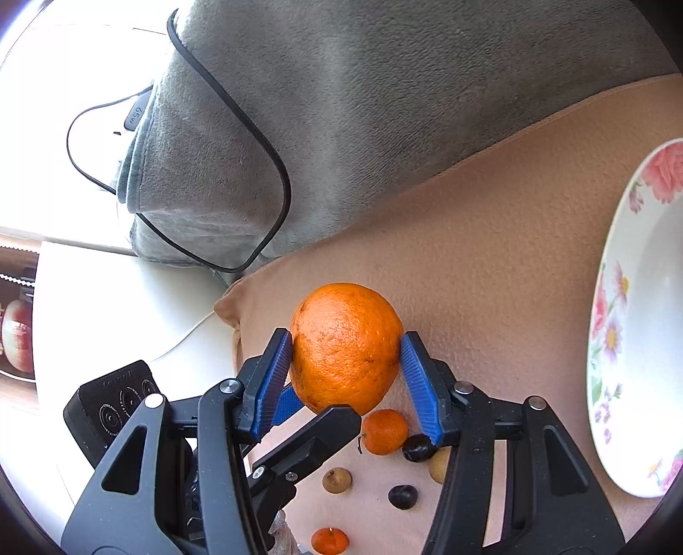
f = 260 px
Is point <329, 450> more than 0.2 m from where the picture was taken? Format: JSON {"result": false}
Point <401, 136> and point <337, 281>: which one is nearer to the camera? Format: JSON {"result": "point <401, 136>"}
Between point <267, 84> and point <219, 353>, what's closest to the camera? Format: JSON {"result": "point <267, 84>"}
